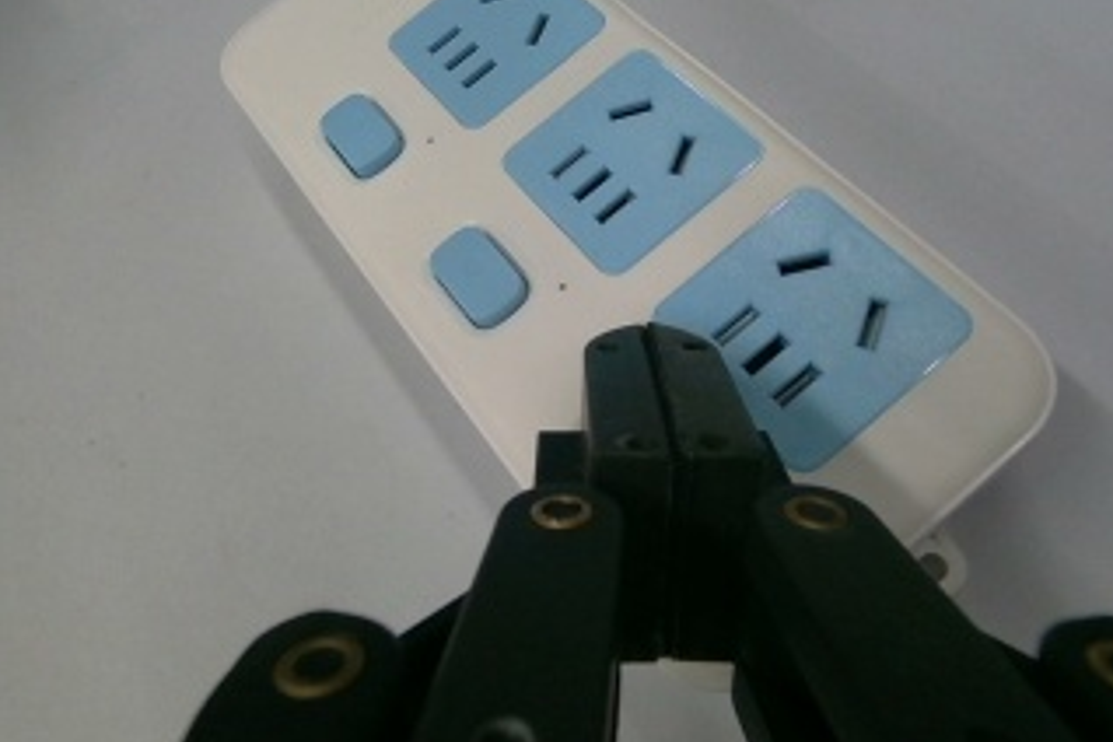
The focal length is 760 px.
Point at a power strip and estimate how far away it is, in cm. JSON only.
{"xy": [558, 194], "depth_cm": 13.1}
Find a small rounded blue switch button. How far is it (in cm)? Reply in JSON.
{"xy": [362, 134], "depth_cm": 14.5}
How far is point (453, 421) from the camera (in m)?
0.15
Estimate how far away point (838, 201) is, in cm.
11.9
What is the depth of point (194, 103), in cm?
20.7
